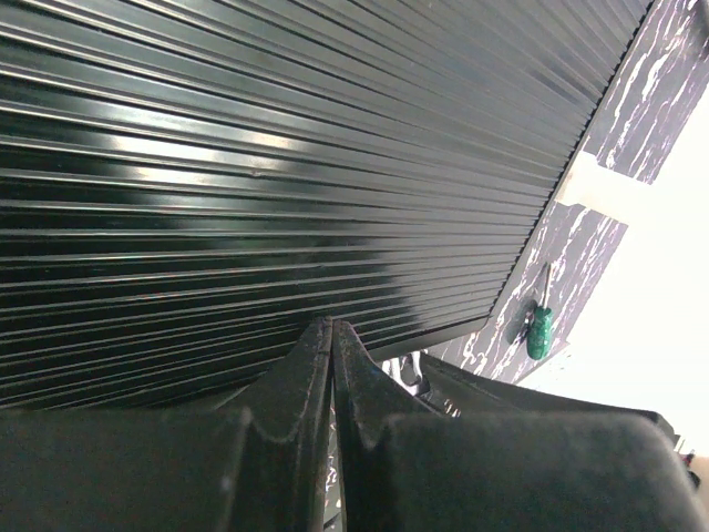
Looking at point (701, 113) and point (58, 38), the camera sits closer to point (58, 38).
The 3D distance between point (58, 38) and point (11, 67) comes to 0.8 cm.
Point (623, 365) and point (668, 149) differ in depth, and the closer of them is point (668, 149).
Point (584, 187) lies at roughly 30.3 cm from the camera.
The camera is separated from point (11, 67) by 6.8 cm.
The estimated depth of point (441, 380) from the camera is 24.9 cm.
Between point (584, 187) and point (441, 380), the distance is 15.5 cm.
